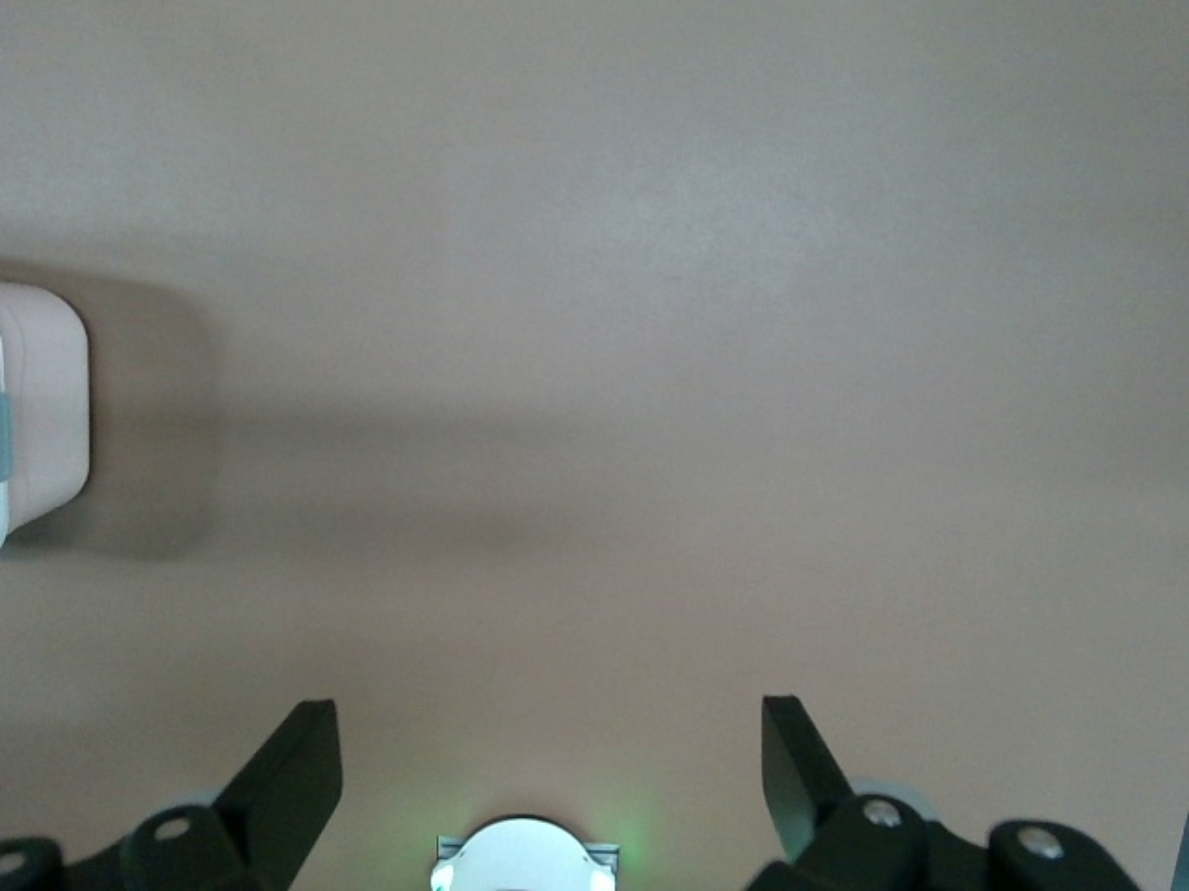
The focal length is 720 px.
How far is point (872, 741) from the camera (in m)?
0.71
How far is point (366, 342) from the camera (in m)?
0.63
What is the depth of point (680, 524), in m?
0.67
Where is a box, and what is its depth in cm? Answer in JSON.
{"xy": [39, 418], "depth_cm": 55.6}
